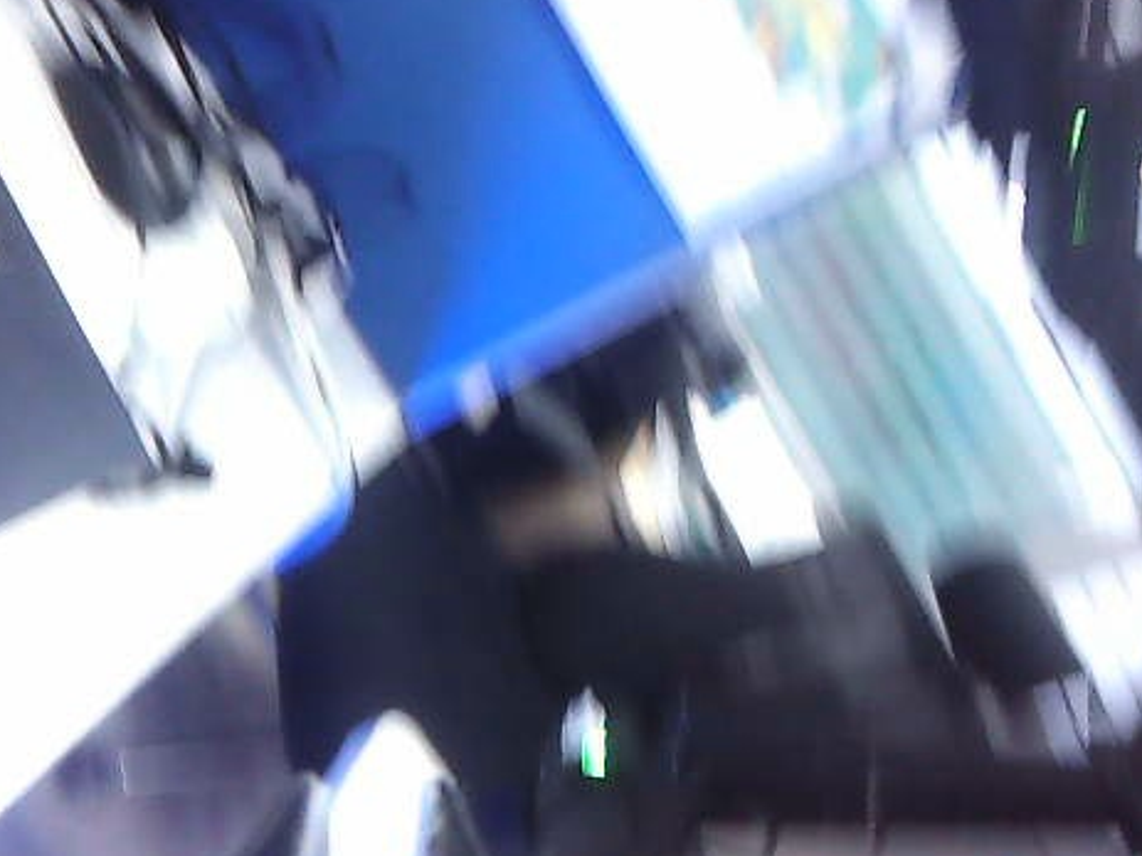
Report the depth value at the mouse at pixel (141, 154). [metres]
0.513
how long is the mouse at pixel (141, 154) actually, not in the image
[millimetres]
87
